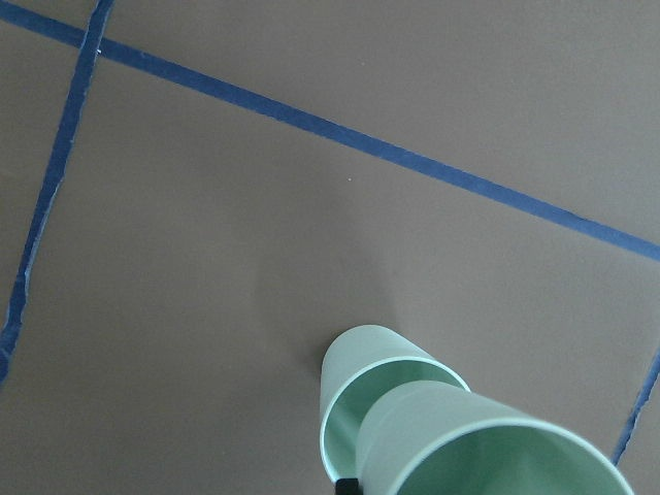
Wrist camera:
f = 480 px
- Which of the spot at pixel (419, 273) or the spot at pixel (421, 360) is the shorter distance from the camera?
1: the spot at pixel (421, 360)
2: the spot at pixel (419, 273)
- 1
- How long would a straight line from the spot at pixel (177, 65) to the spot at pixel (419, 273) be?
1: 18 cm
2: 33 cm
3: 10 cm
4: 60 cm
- 1
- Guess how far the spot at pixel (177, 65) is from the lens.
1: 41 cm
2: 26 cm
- 2
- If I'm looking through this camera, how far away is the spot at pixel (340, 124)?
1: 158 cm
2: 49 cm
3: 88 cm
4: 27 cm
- 4
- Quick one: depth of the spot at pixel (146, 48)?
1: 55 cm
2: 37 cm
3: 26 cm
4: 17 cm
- 3
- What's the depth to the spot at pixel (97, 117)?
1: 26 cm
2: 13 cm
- 1
